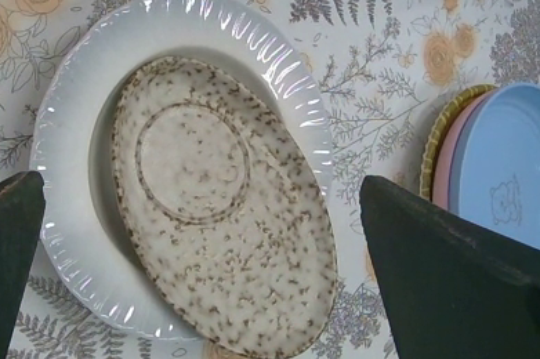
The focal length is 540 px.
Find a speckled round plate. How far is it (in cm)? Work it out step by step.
Location: (221, 205)
Edge pixels: (150, 63), (295, 354)
Size in the image = √((295 − 150)² + (354 − 63)²) = 325 px
True size ≈ 17.2 cm
Depth = focal length × true size ÷ size in the image = 540 × 17.2 ÷ 325 = 28.6 cm
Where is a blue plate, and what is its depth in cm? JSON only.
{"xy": [518, 170], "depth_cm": 45.6}
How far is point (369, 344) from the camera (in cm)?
39.9
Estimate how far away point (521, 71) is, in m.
0.52
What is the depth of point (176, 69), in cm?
29.5
